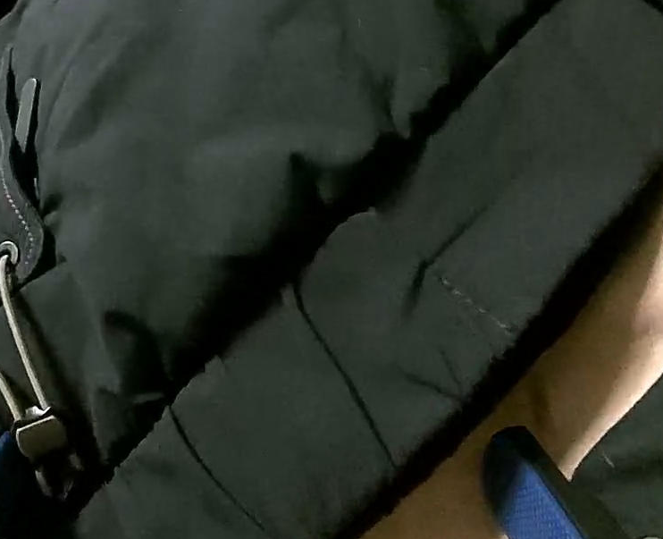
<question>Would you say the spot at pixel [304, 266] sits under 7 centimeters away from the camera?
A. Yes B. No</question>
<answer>B.</answer>
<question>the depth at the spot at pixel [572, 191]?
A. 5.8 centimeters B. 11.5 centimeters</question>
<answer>B.</answer>
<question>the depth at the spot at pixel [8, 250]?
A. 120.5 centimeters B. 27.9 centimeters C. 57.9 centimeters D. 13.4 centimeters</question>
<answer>D.</answer>
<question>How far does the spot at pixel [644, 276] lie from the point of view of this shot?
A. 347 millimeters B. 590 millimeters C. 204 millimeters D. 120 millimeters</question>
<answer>D.</answer>
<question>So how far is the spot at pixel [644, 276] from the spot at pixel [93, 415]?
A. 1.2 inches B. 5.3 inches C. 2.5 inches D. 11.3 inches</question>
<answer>B.</answer>
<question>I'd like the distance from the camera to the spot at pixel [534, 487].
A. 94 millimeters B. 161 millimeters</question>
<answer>A.</answer>
